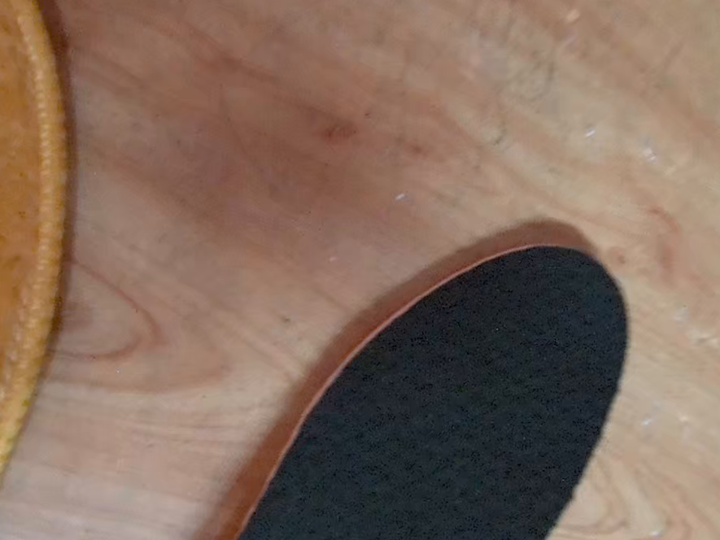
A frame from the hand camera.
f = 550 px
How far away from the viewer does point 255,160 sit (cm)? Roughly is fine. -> 14 centimeters.
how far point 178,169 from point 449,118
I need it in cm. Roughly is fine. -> 7 centimeters.
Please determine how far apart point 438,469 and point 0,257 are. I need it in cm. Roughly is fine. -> 12 centimeters.
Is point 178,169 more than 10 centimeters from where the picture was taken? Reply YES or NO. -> YES.
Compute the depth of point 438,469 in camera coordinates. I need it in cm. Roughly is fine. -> 15 centimeters.
